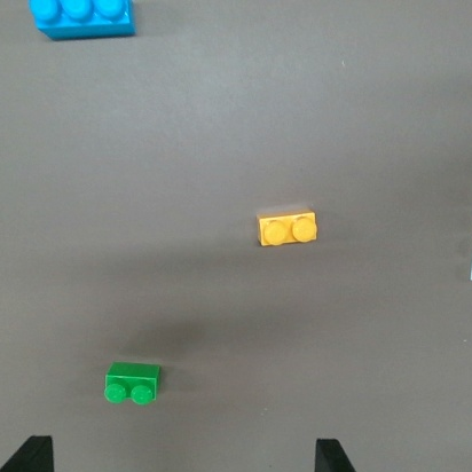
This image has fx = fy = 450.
**If the screen darkens row by row starting at the top, which of the yellow block at x=285, y=228 or the green two-stud brick at x=135, y=380 goes dark first?**
the yellow block

**Counting sideways only, which of the yellow block at x=285, y=228 or the green two-stud brick at x=135, y=380 sits farther from the right side of the frame?**
the green two-stud brick

**If this image had been mistakenly mirrored left-to-right, on which side of the green two-stud brick at x=135, y=380 would the yellow block at x=285, y=228 appear, right or left?**
left

